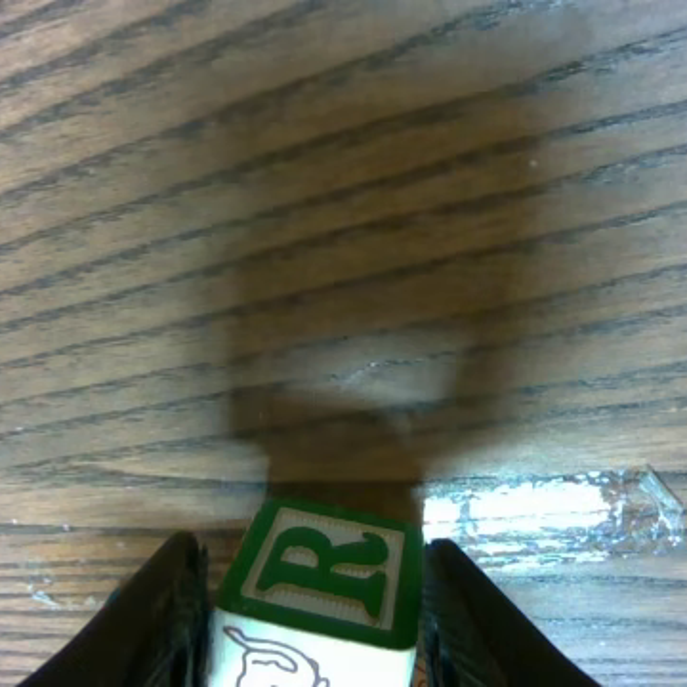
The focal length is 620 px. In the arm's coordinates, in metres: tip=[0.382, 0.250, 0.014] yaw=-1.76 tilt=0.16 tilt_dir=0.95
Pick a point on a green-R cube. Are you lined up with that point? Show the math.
Green-R cube: pixel (331, 565)
Going straight down, the gripper lands at: (327, 568)
Gap right in the picture ≈ 0.001 m
Gap up in the picture ≈ 0.003 m
Picture right, in the arm's axes = (cos(yaw), sin(yaw)) = (cos(-1.76), sin(-1.76)) = (-0.188, -0.982)
Picture up, in the arm's axes = (-sin(yaw), cos(yaw)) = (0.982, -0.188)
Move = gap right × picture right + gap up × picture up = 0.001 × (-0.188, -0.982) + 0.003 × (0.982, -0.188) = (0.003, -0.002) m
New position = tip + move = (0.382, 0.250) + (0.003, -0.002) = (0.385, 0.248) m
Length of the move = √(0.003² + (-0.002)²) = 0.004 m
Lined up (within 0.02 m)? 0.004 < 0.02, so yes
